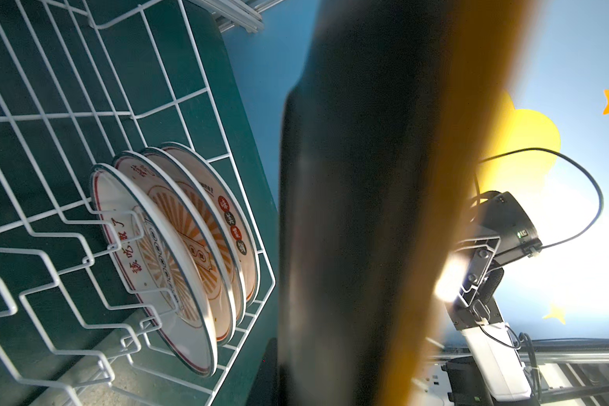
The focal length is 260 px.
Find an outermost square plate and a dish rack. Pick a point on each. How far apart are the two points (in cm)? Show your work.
Outermost square plate: at (160, 276), depth ≈ 26.5 cm
Dish rack: at (42, 67), depth ≈ 25.1 cm
Offset in the image plane ≈ 21.9 cm
Depth offset = 26.5 - 25.1 = 1.4 cm
Total distance = √(offset in the image plane² + depth offset²) = √(21.9² + 1.4²) = 21.9 cm
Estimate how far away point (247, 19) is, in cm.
57.1
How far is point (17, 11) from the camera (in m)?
0.239
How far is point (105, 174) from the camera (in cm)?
20.6
